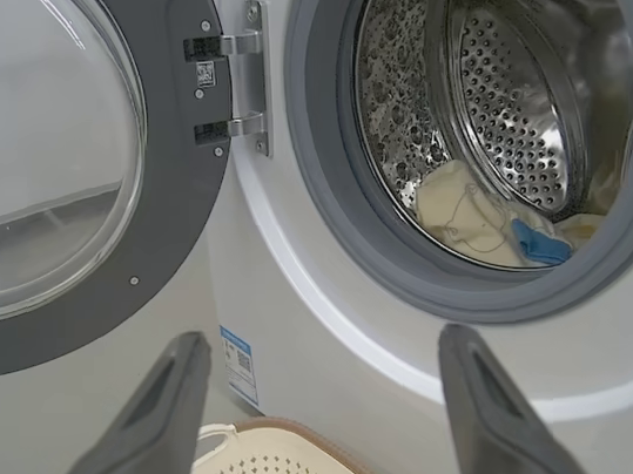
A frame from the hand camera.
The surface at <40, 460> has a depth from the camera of 0.732 m.
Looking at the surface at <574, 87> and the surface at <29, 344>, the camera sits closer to the surface at <29, 344>.
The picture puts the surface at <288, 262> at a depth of 0.601 m.
